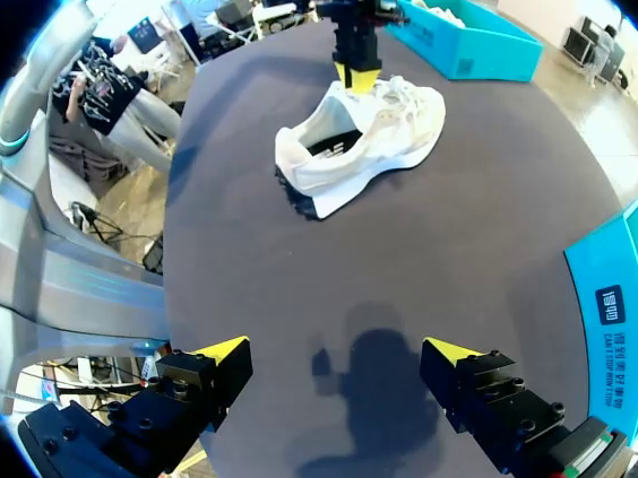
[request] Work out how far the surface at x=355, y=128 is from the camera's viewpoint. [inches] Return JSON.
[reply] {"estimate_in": 12.0}
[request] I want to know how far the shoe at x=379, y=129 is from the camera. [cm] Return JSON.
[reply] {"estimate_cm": 24.6}
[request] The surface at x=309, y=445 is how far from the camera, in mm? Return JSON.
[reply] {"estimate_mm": 221}
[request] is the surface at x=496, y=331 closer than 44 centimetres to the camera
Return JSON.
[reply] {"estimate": true}
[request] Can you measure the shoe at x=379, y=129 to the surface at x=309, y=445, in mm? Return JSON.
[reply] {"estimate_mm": 402}
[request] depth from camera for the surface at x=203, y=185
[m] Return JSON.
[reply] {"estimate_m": 0.402}
